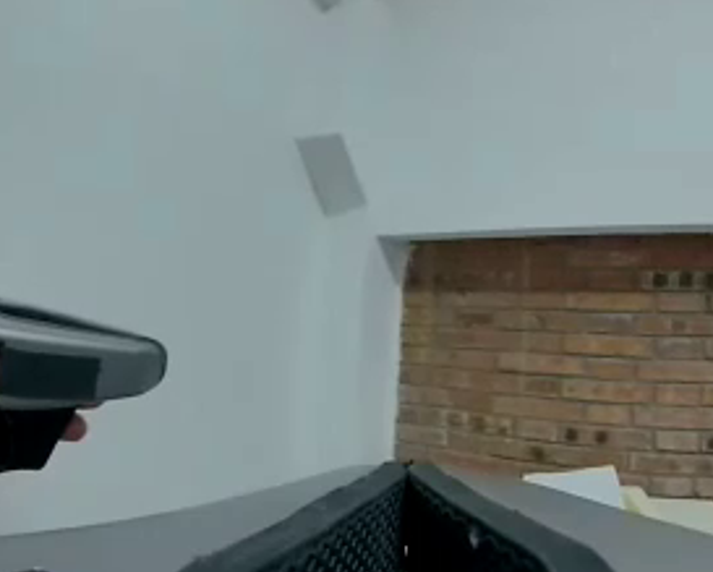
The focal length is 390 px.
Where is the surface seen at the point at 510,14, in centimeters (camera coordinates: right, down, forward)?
(44.2, -81.3, 97.6)

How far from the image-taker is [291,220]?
1030 millimetres

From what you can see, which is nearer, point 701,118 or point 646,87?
point 701,118

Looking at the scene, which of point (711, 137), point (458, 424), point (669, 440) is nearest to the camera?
point (711, 137)

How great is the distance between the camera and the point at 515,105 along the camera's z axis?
938 millimetres

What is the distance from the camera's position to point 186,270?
78.1 centimetres

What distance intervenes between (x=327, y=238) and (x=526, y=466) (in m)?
0.83

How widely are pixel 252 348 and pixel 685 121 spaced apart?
117.5cm

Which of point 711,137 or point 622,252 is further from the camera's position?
point 622,252

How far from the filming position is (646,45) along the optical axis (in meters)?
0.77

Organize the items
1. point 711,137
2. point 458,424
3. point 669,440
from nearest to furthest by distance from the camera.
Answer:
1. point 711,137
2. point 669,440
3. point 458,424

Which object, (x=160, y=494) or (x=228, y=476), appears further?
(x=228, y=476)

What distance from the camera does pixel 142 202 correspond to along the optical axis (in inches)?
27.47

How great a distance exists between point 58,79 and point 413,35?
3.347 feet

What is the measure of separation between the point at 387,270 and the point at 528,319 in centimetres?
42.3

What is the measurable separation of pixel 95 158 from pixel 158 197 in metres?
0.14

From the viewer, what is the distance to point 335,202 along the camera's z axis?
1108mm

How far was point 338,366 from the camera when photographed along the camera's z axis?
1038 mm

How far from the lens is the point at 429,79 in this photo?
42.67 inches

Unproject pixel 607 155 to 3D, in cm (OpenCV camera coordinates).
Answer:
(59.4, -31.5, 80.5)

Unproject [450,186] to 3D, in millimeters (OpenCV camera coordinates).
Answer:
(247, -264, 1006)

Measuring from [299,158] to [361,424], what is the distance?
2.420 ft

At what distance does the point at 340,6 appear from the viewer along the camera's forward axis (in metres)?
1.08
